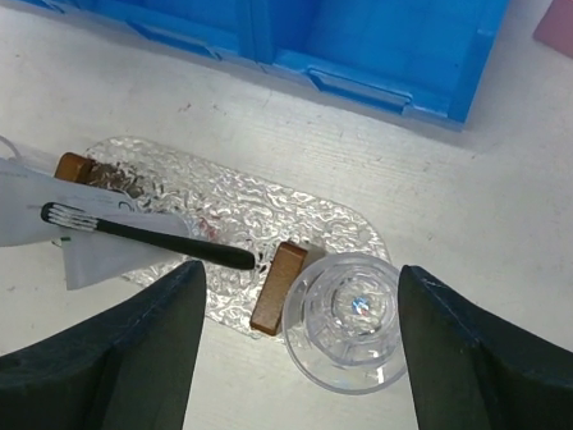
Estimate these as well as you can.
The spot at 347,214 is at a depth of 39.3 centimetres.
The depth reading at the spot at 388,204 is 38.7 centimetres.
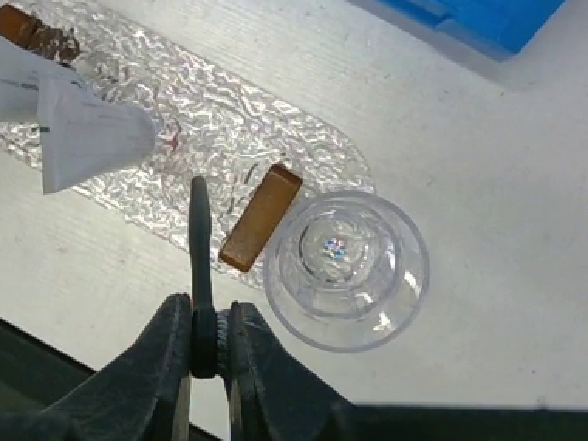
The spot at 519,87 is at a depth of 39.4 centimetres.
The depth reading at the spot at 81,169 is 25.4 centimetres.
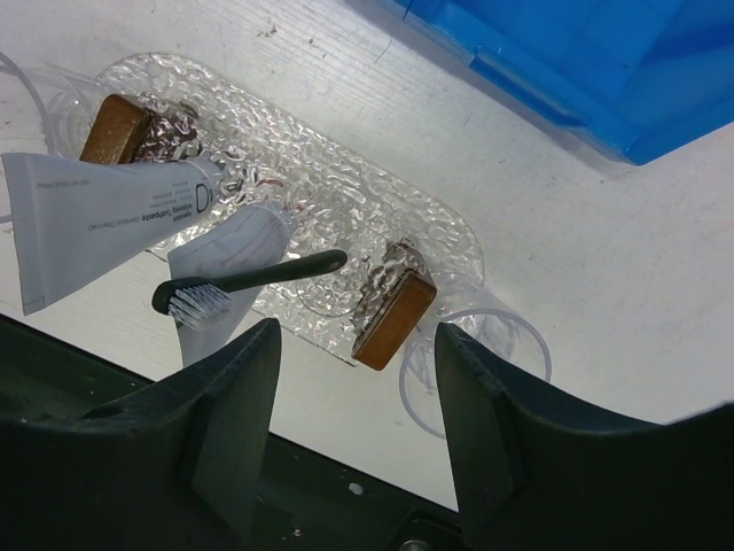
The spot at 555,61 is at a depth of 27.8 centimetres.
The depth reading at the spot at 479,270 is 32.3 centimetres.
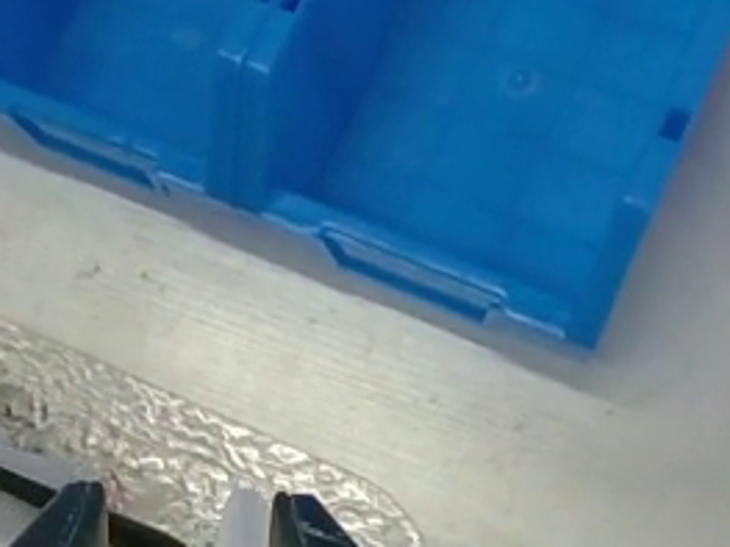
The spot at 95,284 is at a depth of 50.1 centimetres.
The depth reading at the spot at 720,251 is 47.8 centimetres.
